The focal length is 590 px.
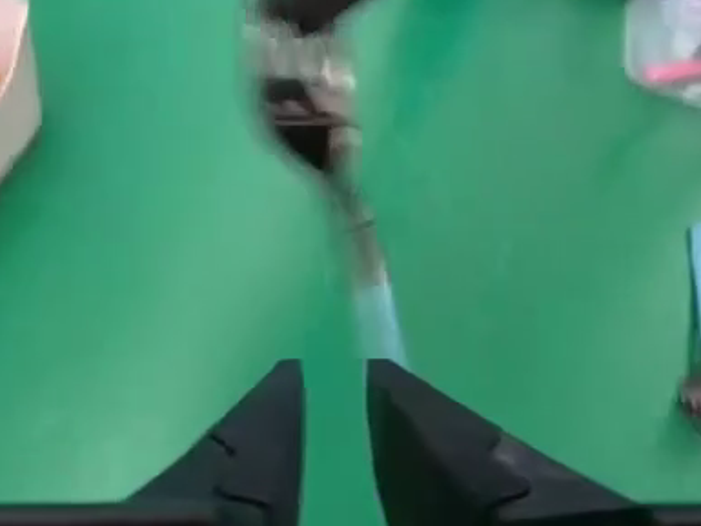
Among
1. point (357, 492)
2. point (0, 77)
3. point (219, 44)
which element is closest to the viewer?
point (357, 492)

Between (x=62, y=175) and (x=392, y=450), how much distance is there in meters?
0.34

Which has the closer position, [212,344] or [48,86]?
[212,344]

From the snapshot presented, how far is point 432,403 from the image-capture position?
8.6 cm

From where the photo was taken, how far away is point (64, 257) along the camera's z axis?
0.33 m

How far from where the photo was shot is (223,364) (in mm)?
313

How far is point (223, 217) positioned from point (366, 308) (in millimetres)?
105

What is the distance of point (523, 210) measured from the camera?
0.42 m

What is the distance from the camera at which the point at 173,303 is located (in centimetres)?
32.7

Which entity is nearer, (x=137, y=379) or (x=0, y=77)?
(x=137, y=379)

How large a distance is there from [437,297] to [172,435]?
0.18m

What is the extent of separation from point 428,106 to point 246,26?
0.508 feet

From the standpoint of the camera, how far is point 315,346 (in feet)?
1.09

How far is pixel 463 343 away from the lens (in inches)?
13.93

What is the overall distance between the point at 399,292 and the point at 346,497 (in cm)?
12.6

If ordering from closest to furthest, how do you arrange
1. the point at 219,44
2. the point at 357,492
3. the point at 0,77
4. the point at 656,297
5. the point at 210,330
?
the point at 357,492, the point at 210,330, the point at 0,77, the point at 656,297, the point at 219,44

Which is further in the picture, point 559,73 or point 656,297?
point 559,73

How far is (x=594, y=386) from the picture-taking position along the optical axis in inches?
14.06

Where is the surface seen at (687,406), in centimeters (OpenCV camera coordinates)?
(19.4, 8.4, 36.3)

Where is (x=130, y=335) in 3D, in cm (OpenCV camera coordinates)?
(-12.1, 4.0, 31.0)

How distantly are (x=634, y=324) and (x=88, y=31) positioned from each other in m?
0.43

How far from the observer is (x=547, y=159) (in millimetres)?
449

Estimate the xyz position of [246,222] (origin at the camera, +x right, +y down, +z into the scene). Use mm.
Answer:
(-66, -25, 365)
